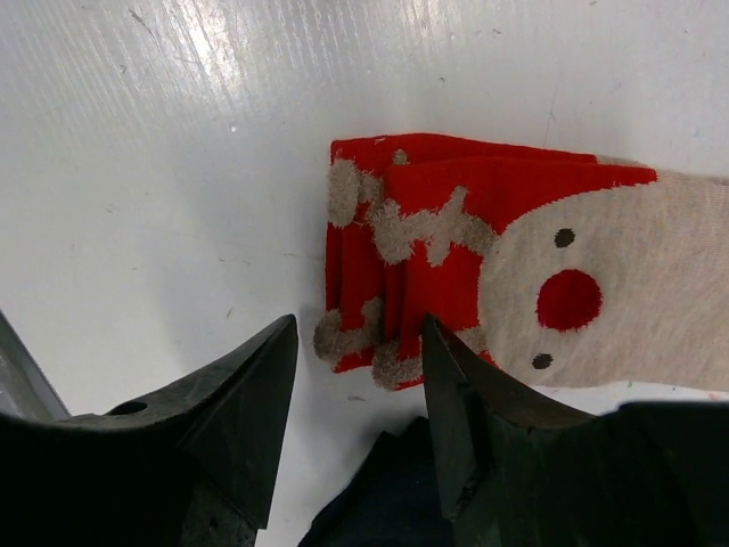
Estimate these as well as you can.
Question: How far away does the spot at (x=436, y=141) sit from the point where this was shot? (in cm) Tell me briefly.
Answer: Measured from the camera, the spot at (x=436, y=141) is 13.6 cm away.

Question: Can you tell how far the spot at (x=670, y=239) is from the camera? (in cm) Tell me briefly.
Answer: In this image, the depth of the spot at (x=670, y=239) is roughly 14.4 cm.

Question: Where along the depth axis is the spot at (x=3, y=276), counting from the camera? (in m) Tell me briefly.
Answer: From the lens, the spot at (x=3, y=276) is about 0.151 m away.

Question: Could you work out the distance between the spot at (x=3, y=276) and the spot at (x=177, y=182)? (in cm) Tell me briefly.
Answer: The estimated distance from the spot at (x=177, y=182) to the spot at (x=3, y=276) is 7.1 cm.

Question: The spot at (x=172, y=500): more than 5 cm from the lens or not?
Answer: yep

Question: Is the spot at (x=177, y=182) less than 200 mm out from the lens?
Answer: yep

